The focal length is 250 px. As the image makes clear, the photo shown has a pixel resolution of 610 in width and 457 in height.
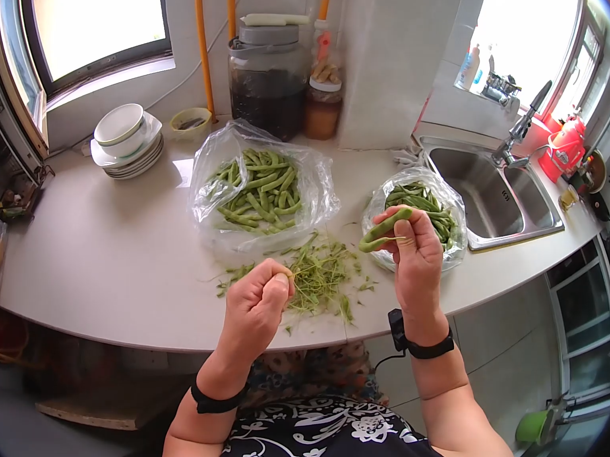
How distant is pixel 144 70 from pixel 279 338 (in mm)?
739

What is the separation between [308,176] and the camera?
443mm

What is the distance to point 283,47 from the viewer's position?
372 millimetres

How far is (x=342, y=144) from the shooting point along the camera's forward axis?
1.850 feet

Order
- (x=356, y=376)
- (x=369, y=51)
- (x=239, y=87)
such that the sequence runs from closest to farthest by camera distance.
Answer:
(x=369, y=51) → (x=239, y=87) → (x=356, y=376)

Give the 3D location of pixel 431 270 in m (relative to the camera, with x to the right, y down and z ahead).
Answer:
(0.138, 0.047, 0.240)

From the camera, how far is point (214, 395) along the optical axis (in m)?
0.216

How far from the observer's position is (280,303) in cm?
21.7

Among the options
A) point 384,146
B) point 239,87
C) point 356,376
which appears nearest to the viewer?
point 239,87

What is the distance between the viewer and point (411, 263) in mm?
247

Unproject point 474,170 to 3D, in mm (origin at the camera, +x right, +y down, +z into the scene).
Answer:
(668, -220, 772)

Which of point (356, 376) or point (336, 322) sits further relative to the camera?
point (356, 376)

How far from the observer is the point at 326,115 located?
21.20 inches

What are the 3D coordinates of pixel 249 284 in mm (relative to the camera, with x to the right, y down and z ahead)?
(-54, 55, 231)

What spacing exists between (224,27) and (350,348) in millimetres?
777

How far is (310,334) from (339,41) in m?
0.587

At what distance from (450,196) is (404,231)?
0.293 metres

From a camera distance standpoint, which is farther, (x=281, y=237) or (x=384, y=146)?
(x=384, y=146)

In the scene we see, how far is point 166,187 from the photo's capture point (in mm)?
489

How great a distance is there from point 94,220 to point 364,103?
0.705 meters

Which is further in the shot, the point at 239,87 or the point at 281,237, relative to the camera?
the point at 239,87

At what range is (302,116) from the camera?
0.542 m

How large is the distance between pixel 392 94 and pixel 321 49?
0.604ft
